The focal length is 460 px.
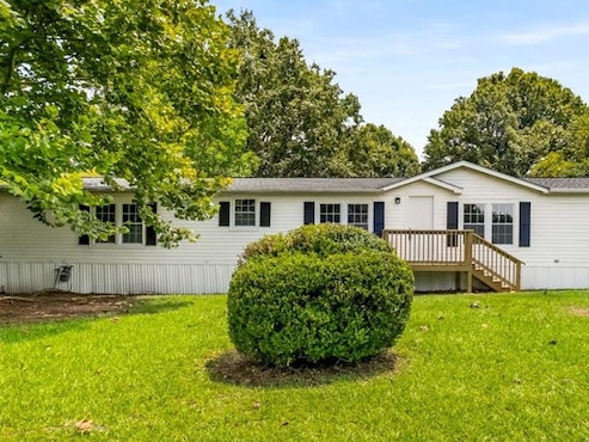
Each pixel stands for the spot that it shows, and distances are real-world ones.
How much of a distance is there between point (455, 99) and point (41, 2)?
35777mm

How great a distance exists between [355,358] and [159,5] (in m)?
8.30

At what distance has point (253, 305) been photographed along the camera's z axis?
5.25 m

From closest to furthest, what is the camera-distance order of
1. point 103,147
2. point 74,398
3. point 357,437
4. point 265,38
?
1. point 357,437
2. point 74,398
3. point 103,147
4. point 265,38

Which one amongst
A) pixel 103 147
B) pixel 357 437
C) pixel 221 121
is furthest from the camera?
pixel 221 121

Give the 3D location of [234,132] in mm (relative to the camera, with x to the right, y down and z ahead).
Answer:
(-2978, -4485, 23535)

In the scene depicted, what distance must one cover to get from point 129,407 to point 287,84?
2666 centimetres

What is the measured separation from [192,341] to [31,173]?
3.27m

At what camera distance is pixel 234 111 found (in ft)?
38.3

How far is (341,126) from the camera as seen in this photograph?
1211 inches

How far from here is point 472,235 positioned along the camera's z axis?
12.8 meters

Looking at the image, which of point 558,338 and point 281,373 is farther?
point 558,338

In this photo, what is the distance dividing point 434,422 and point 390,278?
5.90 ft

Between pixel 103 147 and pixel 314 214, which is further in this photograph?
pixel 314 214

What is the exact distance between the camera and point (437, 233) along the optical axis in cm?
1289

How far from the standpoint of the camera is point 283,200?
14.2 m

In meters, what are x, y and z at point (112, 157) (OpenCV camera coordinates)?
(-2.95, -1.04, 7.72)

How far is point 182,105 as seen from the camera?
11.6 m

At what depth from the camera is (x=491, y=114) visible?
33.6 metres

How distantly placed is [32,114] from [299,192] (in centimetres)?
741

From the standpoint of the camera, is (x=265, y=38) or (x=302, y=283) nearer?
(x=302, y=283)

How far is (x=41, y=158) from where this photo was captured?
6.27 m

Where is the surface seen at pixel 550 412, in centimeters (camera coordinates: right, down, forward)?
(234, 175, 411)
